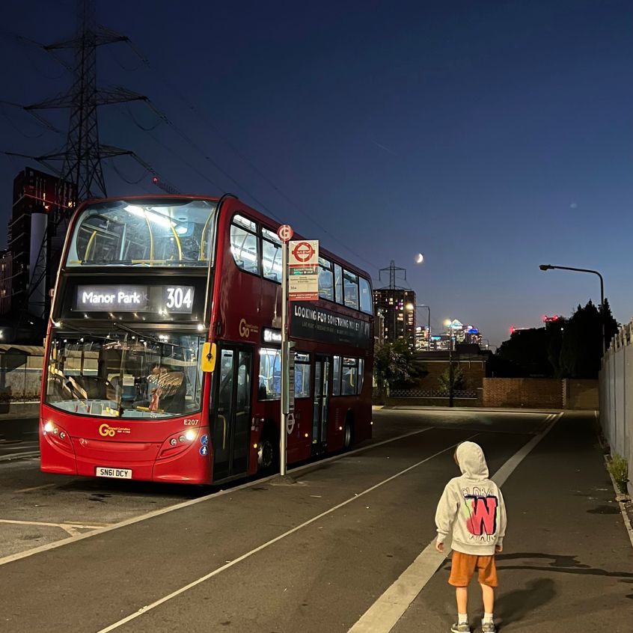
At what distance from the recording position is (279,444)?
14.3m

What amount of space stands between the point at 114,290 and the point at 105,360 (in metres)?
1.10

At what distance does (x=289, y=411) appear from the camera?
13297 millimetres

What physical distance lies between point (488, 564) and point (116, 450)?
7.17 meters

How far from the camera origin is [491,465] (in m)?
17.3

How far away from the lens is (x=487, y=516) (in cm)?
518

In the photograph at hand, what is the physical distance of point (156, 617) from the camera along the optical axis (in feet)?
18.5

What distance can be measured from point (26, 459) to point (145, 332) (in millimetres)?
6465

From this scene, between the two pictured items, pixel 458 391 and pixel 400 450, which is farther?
pixel 458 391

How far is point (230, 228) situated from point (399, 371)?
4755 cm

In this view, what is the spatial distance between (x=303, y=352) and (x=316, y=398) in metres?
1.55

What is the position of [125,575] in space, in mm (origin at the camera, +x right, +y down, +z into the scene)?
(-1783, 2418, 6789)

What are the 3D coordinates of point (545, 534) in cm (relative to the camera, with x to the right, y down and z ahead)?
(287, 274, 915)

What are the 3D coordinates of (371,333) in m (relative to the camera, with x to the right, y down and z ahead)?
(1.58, 0.48, 20.92)

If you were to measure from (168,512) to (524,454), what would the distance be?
12.7 m

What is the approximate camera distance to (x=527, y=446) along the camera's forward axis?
75.3ft

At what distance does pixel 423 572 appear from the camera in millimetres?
7250

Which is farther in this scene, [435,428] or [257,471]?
[435,428]

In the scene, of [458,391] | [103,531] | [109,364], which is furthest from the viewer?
[458,391]

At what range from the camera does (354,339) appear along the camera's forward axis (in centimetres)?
1905

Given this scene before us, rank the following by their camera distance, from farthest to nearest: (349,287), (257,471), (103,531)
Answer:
(349,287)
(257,471)
(103,531)

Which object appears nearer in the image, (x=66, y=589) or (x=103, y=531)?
(x=66, y=589)

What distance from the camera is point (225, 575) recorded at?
22.8 feet
